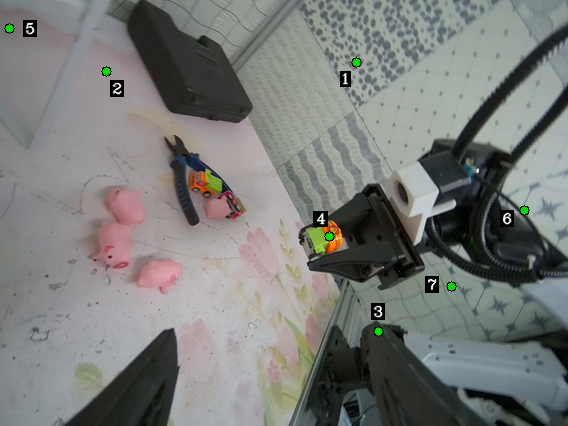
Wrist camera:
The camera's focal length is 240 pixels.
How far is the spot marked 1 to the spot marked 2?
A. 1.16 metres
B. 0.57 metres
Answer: B
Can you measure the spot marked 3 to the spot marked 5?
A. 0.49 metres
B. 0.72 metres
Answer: A
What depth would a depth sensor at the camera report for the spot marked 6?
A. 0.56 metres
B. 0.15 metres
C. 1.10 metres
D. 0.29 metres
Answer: A
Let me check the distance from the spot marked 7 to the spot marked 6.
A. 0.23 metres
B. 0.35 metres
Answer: A
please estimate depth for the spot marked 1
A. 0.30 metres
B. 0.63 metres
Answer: B
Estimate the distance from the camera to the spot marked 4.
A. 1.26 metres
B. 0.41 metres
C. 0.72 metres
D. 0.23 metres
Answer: D
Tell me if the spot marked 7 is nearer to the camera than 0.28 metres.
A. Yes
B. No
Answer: B
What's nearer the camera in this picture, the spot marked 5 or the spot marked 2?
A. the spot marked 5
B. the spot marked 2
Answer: A
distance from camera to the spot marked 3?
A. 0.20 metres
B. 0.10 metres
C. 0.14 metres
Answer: B
